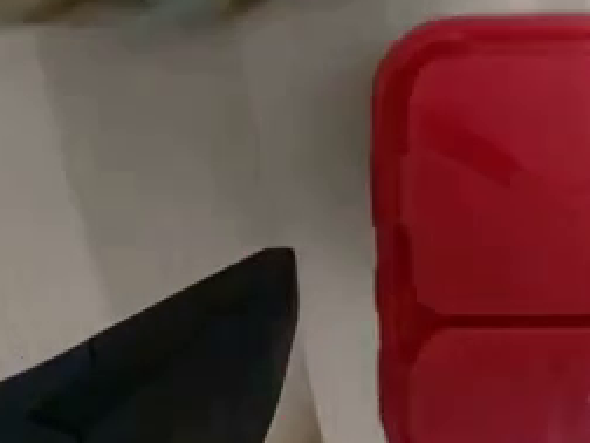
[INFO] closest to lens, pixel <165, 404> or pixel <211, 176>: pixel <165, 404>
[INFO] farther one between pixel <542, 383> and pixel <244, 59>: pixel <244, 59>
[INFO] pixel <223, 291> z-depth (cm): 9.2
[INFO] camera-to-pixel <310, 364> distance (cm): 19.6
